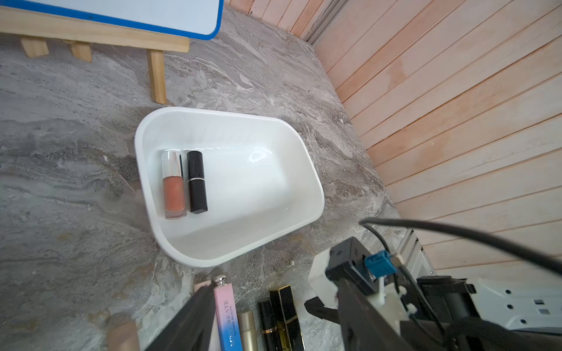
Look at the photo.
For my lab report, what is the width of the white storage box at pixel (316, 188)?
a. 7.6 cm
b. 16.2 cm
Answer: b
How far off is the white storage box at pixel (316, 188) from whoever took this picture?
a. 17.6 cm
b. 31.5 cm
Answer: b
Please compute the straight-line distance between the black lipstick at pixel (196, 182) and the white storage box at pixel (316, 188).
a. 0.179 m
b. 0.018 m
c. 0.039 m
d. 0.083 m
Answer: a
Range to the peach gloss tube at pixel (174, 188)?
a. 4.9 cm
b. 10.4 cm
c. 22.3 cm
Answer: c
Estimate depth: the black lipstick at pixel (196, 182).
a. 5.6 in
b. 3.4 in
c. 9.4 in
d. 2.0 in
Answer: c
